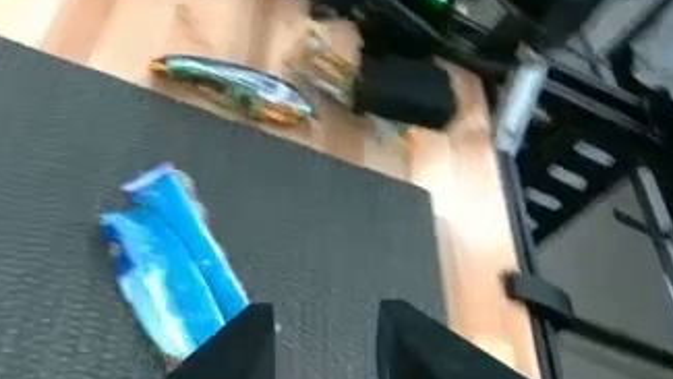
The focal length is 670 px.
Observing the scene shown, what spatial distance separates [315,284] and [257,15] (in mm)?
281

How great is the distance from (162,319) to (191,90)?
0.21 metres

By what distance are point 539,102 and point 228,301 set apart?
50.5 centimetres

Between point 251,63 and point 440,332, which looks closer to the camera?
point 440,332

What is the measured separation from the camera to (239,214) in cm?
44.5

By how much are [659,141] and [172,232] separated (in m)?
0.62

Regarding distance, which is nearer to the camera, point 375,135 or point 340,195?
point 340,195

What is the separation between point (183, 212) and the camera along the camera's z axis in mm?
386

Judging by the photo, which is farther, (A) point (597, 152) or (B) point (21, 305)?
(A) point (597, 152)

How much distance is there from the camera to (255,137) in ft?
1.64

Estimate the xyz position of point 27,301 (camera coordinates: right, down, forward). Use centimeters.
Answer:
(-16.2, 5.9, 33.5)

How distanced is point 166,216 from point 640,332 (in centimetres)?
207.0

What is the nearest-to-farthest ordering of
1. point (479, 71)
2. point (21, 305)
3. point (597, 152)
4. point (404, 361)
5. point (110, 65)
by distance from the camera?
point (404, 361) < point (21, 305) < point (110, 65) < point (479, 71) < point (597, 152)

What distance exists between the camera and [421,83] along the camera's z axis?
0.47m

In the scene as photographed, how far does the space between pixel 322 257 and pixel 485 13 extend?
16.18 inches

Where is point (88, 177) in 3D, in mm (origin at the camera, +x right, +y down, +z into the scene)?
(-154, -8, 404)

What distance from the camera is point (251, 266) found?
1.387ft

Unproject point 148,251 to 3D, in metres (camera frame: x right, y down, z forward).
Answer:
(-0.106, 0.035, 0.365)

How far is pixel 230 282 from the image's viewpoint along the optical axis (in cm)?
37.3

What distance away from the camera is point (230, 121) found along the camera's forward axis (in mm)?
498

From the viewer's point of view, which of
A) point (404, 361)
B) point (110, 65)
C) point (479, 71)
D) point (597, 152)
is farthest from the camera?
point (597, 152)

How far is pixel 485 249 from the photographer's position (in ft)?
1.81

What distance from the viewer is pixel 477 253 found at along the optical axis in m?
0.55
